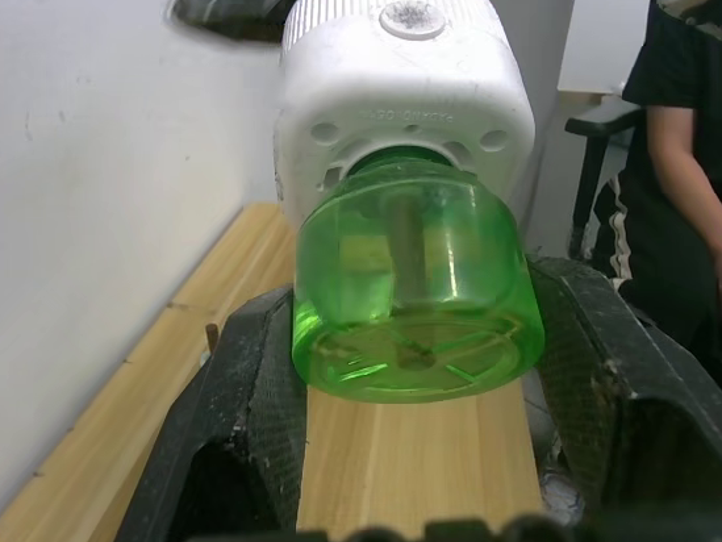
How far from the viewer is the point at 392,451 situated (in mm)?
325

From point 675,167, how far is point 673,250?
14.2cm

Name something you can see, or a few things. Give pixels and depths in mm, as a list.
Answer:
- heater (403, 86): 89 mm
- translucent bottle (410, 283): 78 mm

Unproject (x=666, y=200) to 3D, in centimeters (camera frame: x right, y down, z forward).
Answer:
(53.4, -12.3, 88.0)

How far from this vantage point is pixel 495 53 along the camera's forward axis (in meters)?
0.096

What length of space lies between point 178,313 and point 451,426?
0.240 meters

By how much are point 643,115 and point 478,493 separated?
830 millimetres

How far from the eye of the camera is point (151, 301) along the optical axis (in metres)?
0.440

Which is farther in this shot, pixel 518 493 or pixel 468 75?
pixel 518 493

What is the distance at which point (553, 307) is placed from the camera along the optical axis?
83 mm

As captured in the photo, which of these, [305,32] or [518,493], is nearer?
[305,32]

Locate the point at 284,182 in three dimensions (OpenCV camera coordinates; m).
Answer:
(-0.016, -0.018, 0.106)

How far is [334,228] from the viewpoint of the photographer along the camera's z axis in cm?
8.7

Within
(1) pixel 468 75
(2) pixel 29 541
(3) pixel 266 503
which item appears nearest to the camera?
(3) pixel 266 503

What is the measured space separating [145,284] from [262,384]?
1.284 ft

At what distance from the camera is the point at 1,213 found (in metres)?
0.268

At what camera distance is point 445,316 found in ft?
0.250

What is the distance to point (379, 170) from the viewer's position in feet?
0.298
